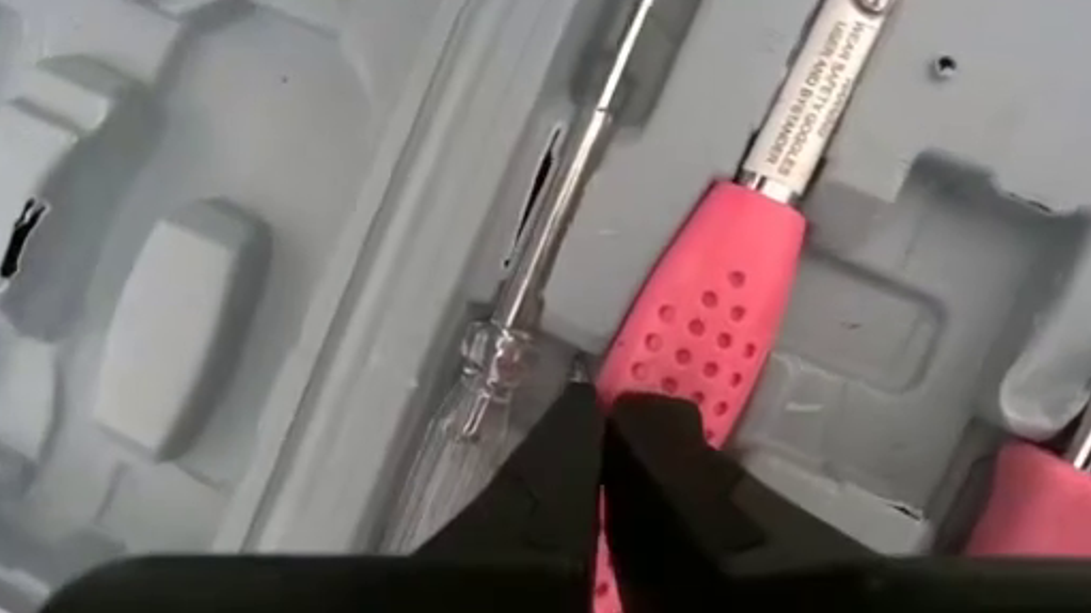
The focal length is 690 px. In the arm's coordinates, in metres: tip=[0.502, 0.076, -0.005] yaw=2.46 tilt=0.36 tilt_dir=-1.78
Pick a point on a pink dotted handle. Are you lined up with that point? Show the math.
Pink dotted handle: pixel (1062, 513)
Spot straight below the gripper: (596, 409)
Gap right in the image ~ 0.062 m
Gap up in the image ~ -0.010 m
Image right, in the arm's axes = (cos(yaw), sin(yaw)) = (cos(2.46), sin(2.46)) = (-0.777, 0.630)
Image up, in the arm's axes = (-sin(yaw), cos(yaw)) = (-0.630, -0.777)
Move = gap right * image right + gap up * image up = 0.062 * (-0.777, 0.630) + (-0.010) * (-0.630, -0.777) = (-0.042, 0.047) m
New position = tip + move = (0.502, 0.076) + (-0.042, 0.047) = (0.460, 0.123) m
Distance to move = sqrt((-0.042)**2 + 0.047**2) = 0.063 m
Lined up (within 0.02 m)? 0.063 >= 0.02, so no
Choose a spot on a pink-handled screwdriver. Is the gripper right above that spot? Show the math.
Pink-handled screwdriver: pixel (701, 327)
Spot straight below the gripper: (596, 409)
Gap right in the image ~ 0.016 m
Gap up in the image ~ 0.014 m
Image right, in the arm's axes = (cos(yaw), sin(yaw)) = (cos(2.46), sin(2.46)) = (-0.777, 0.630)
Image up, in the arm's axes = (-sin(yaw), cos(yaw)) = (-0.630, -0.777)
Move = gap right * image right + gap up * image up = 0.016 * (-0.777, 0.630) + 0.014 * (-0.630, -0.777) = (-0.021, -0.001) m
New position = tip + move = (0.502, 0.076) + (-0.021, -0.001) = (0.481, 0.075) m
Distance to move = sqrt((-0.021)**2 + (-0.001)**2) = 0.021 m
Lined up (within 0.02 m)? 0.021 >= 0.02, so no
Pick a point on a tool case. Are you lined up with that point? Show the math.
Tool case: pixel (212, 107)
Spot straight below the gripper: (596, 409)
Gap right in the image ~ -0.062 m
Gap up in the image ~ 0.048 m
Image right, in the arm's axes = (cos(yaw), sin(yaw)) = (cos(2.46), sin(2.46)) = (-0.777, 0.630)
Image up, in the arm's axes = (-sin(yaw), cos(yaw)) = (-0.630, -0.777)
Move = gap right * image right + gap up * image up = -0.062 * (-0.777, 0.630) + 0.048 * (-0.630, -0.777) = (0.018, -0.076) m
New position = tip + move = (0.502, 0.076) + (0.018, -0.076) = (0.520, 0.000) m
Distance to move = sqrt(0.018**2 + (-0.076)**2) = 0.078 m
Lined up (within 0.02 m)? 0.078 >= 0.02, so no
